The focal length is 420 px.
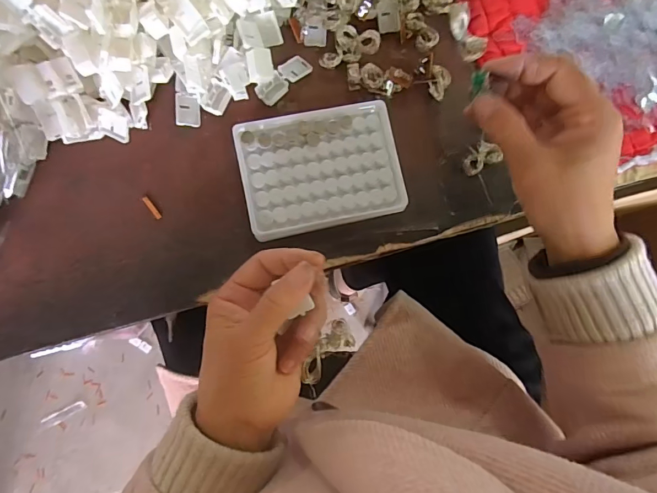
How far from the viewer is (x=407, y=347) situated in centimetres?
42.0

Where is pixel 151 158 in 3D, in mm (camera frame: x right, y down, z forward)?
(-151, -75, 355)

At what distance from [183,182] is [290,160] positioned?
3.72 inches

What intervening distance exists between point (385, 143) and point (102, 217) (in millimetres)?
246

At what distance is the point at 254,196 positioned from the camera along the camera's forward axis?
34.3 centimetres

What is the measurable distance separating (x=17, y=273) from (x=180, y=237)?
132mm

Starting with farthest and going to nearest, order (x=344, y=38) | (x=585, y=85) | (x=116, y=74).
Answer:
(x=344, y=38) > (x=116, y=74) > (x=585, y=85)

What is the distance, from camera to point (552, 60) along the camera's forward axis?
0.862ft

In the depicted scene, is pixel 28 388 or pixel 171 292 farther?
pixel 28 388

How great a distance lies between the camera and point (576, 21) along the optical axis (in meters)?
0.40

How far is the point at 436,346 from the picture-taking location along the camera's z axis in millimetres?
420

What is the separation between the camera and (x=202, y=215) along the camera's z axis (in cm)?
35.5

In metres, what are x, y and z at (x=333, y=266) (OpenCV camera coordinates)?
(0.004, 0.017, 0.363)

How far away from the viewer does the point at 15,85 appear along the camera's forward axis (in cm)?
30.3

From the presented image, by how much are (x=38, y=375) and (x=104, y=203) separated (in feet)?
2.83

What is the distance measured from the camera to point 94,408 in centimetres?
99.4

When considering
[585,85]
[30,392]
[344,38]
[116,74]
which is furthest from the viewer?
[30,392]

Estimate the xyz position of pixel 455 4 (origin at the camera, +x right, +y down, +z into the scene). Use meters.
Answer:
(0.114, -0.218, 0.380)

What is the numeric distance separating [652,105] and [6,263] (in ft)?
1.91

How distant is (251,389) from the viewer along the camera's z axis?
0.822 feet

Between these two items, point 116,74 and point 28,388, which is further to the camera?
point 28,388

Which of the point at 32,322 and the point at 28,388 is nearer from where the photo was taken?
the point at 32,322

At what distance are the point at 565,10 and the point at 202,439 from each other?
1.569ft
